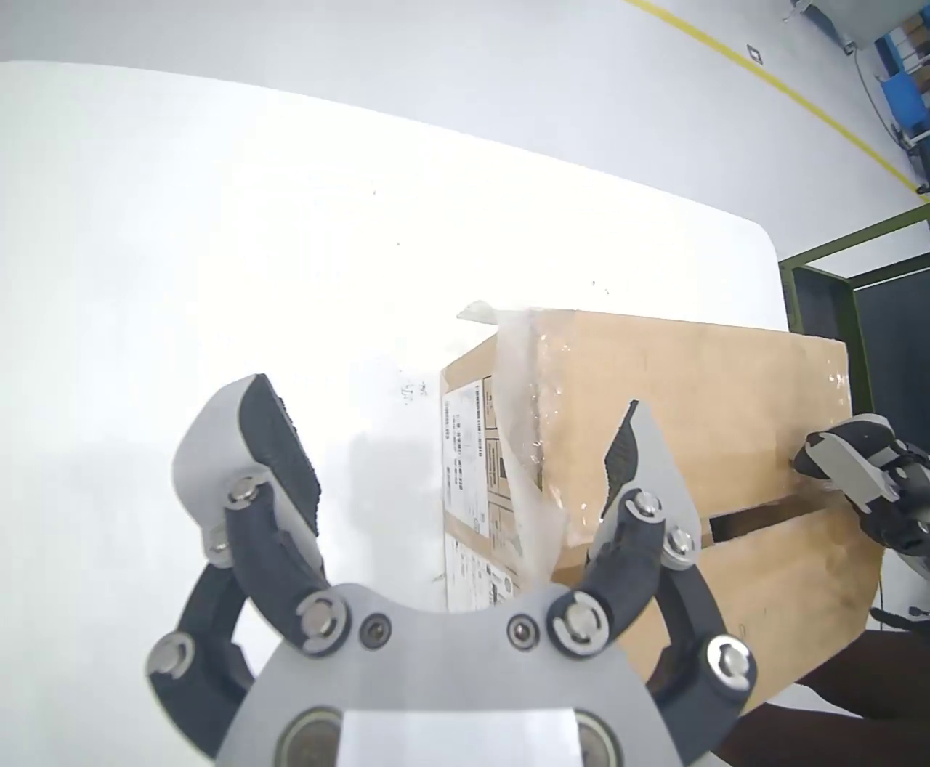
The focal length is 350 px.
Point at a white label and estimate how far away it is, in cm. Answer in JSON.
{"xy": [463, 406], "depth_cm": 25.7}
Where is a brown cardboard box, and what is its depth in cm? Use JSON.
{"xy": [734, 400], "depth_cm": 20.8}
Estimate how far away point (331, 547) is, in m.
0.28
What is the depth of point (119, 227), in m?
0.25
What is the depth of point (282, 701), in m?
0.05
